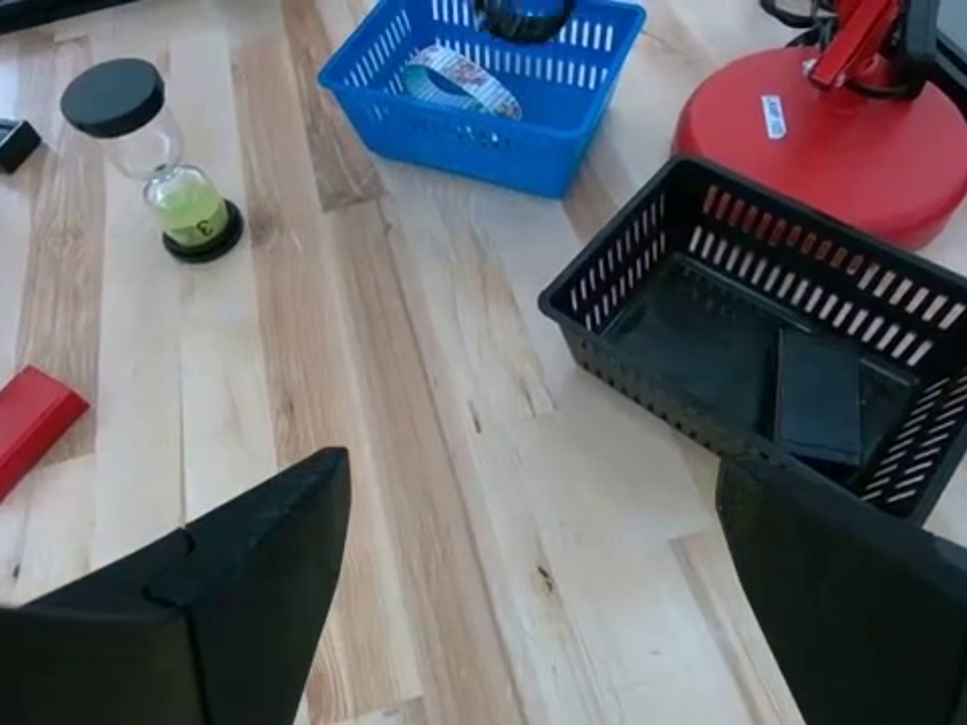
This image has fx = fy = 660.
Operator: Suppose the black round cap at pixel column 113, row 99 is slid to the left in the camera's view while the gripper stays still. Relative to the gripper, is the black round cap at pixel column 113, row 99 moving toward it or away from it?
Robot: Away from it
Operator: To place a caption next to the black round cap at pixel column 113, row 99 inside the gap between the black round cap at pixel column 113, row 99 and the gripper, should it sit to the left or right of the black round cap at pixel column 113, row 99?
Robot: Right
